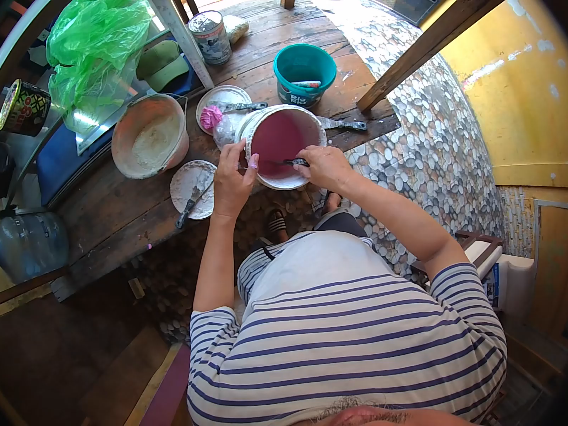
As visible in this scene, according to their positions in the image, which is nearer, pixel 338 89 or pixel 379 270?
pixel 379 270

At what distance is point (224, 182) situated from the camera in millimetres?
383

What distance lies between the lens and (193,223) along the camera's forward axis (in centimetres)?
66.1

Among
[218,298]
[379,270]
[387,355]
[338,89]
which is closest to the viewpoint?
[387,355]

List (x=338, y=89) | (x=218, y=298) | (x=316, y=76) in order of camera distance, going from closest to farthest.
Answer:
1. (x=218, y=298)
2. (x=316, y=76)
3. (x=338, y=89)

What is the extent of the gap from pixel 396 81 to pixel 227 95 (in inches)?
19.93

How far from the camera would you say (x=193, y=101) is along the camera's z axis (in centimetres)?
59.1

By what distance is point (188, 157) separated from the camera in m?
0.628

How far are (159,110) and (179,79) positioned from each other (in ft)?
0.453

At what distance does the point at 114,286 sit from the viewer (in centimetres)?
123.0

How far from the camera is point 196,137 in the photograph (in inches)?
24.50

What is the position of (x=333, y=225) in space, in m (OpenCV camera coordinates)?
(0.205, 0.053, 0.887)

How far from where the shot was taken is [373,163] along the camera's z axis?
4.531 ft

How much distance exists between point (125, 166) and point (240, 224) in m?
0.924

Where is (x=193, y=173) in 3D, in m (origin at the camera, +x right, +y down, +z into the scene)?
(-0.279, -0.122, 0.626)

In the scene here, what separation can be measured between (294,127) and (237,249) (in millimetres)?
1007

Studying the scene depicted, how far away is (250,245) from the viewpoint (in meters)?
1.346

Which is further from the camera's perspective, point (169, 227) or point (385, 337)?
point (169, 227)

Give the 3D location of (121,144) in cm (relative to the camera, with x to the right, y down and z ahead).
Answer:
(-47.0, -20.1, 48.2)

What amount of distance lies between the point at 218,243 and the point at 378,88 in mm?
562

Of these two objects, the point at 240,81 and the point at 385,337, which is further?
the point at 240,81

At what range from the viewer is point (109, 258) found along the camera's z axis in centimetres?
63.7

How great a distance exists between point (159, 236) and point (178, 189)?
0.582 feet
